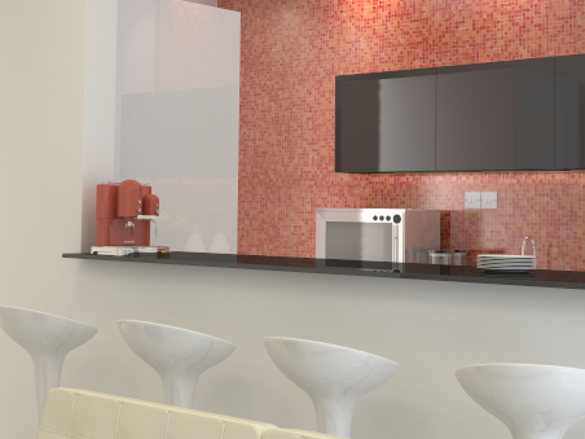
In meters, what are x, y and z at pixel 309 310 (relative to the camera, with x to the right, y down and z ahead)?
(0.06, 0.34, 4.36)

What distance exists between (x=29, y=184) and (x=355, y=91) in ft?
9.36

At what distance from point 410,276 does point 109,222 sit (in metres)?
1.66

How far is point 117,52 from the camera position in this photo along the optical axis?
5603mm

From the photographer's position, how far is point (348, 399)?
378 cm

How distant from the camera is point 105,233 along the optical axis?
5053 mm

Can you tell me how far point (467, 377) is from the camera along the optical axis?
3.29 meters

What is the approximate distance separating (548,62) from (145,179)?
2557 millimetres

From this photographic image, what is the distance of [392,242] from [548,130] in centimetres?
122

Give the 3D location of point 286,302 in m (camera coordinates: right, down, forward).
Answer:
(-0.02, 0.32, 4.44)

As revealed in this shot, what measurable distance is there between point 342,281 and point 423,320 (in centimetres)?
37

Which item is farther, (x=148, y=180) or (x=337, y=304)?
(x=148, y=180)

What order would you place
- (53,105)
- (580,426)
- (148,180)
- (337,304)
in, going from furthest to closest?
(148,180) > (53,105) > (337,304) > (580,426)

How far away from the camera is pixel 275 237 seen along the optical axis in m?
8.59

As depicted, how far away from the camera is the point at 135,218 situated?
505 cm

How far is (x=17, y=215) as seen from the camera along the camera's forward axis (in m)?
5.55

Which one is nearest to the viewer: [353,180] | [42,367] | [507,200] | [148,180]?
[42,367]

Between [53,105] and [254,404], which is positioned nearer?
[254,404]

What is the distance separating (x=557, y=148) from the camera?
674 cm

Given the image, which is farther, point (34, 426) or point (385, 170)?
point (385, 170)

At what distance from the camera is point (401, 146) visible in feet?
24.4

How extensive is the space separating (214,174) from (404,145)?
173 cm

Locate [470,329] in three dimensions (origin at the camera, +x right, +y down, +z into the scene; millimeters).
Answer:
(593, 365, 3918)
